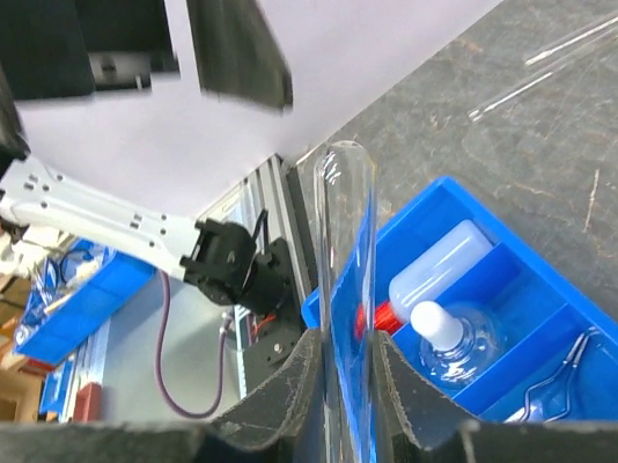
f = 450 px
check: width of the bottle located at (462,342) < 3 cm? no
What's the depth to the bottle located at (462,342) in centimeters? 36.5
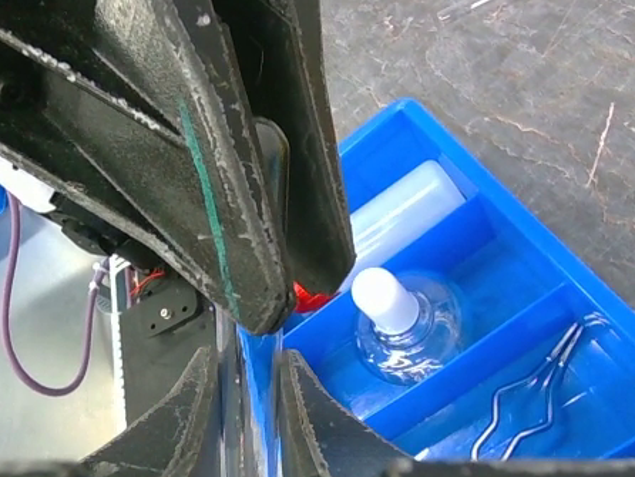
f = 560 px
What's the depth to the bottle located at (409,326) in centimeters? 33.5
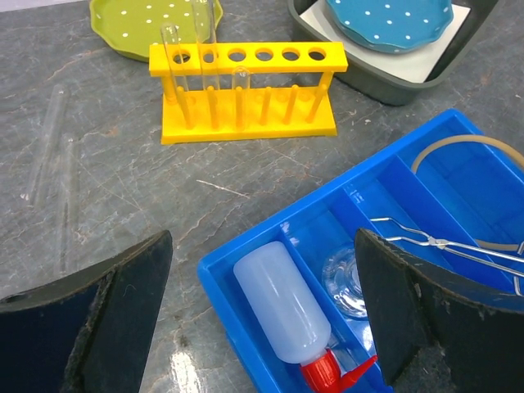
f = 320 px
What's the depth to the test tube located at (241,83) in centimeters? 35.2
